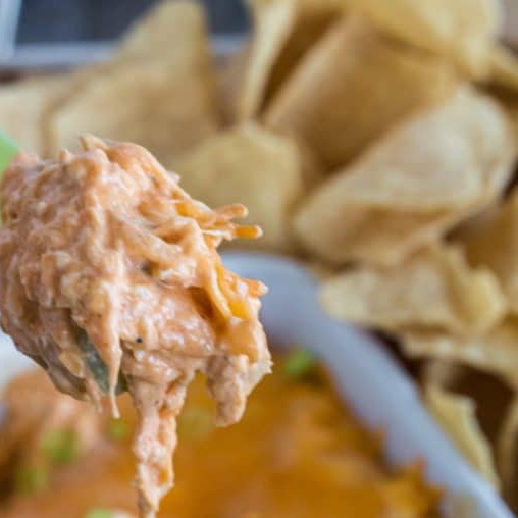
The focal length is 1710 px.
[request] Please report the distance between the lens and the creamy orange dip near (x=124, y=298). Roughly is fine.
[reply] Close to 30 cm.
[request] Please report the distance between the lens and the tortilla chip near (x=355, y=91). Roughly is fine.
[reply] Close to 48 cm.
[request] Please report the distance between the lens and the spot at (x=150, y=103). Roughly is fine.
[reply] Close to 48 cm.
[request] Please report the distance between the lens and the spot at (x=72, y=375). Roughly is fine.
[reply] Close to 30 cm.
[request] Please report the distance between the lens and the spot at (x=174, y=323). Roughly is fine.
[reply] Close to 30 cm.
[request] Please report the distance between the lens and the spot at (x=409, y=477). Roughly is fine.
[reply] Close to 41 cm.
